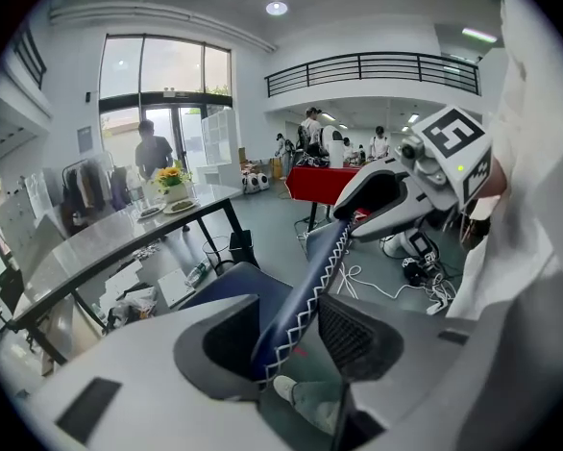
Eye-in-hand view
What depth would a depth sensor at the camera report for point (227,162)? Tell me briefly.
Around 3.14 m.
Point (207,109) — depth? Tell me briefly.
3.19 m, roughly.
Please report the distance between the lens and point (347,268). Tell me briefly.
Roughly 1.16 m.
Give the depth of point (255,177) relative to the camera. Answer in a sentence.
Its depth is about 3.48 m.
